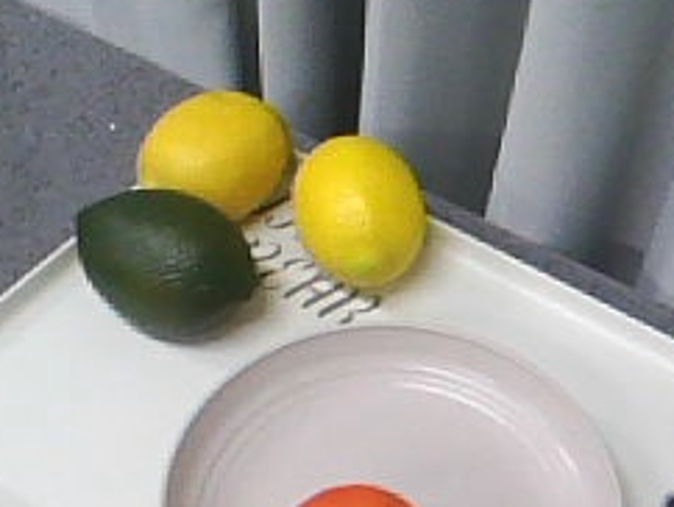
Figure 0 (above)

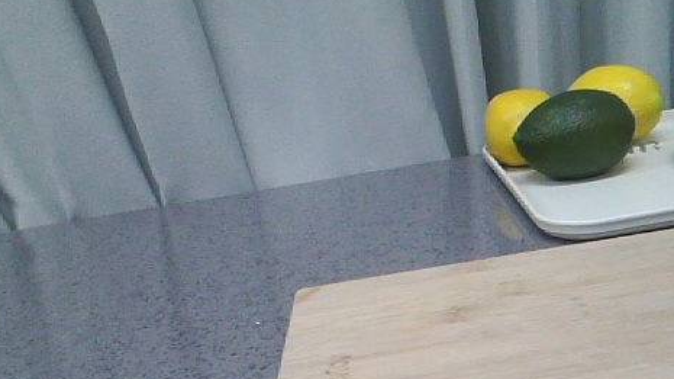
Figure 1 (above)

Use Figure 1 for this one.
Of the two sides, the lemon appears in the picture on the right.
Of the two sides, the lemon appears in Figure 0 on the left.
